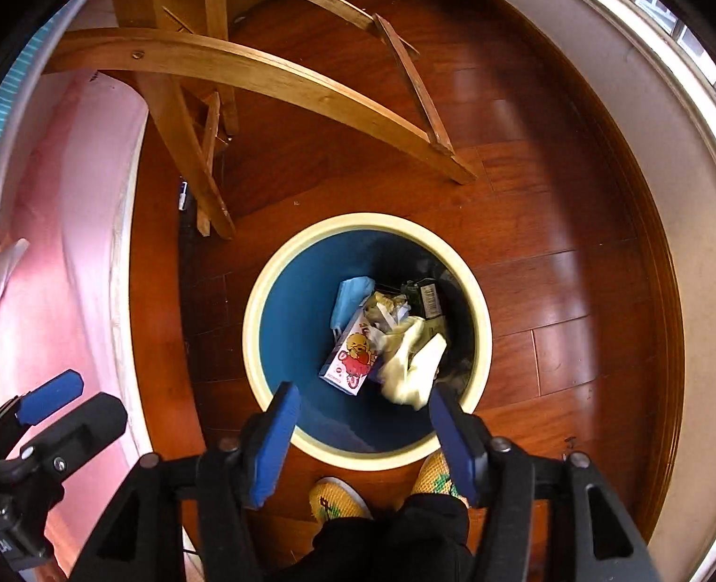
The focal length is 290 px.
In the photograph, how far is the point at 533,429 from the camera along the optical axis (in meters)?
0.388

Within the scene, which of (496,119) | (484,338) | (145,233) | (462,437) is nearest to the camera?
(462,437)

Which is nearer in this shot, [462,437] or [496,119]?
[462,437]

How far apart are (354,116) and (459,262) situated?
19.0 centimetres

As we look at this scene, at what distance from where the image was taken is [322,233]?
0.265 meters

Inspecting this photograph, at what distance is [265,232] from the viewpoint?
56.6 centimetres

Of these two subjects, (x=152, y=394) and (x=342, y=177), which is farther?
(x=342, y=177)

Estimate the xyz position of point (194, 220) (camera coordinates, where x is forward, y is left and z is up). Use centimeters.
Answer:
(63.7, 41.8, 18.7)

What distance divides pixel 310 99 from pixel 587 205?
19.68 inches

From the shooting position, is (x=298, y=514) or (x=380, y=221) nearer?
(x=380, y=221)

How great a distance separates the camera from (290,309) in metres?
0.329

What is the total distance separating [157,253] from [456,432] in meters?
0.507

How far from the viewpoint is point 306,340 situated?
37.1 centimetres

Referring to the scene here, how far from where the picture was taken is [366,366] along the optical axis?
36.8 centimetres

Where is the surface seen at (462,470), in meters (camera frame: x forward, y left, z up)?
(0.068, -0.031, -0.052)

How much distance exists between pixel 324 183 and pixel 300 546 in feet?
2.763

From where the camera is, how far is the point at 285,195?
0.562 m

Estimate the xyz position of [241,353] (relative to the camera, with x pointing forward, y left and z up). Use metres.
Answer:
(0.557, 0.245, -0.127)

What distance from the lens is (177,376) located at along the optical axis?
0.397 metres

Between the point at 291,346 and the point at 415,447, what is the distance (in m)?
0.189

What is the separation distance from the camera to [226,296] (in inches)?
22.80

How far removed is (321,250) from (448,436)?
0.784 feet

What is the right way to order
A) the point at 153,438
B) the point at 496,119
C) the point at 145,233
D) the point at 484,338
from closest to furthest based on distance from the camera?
the point at 484,338 < the point at 153,438 < the point at 145,233 < the point at 496,119
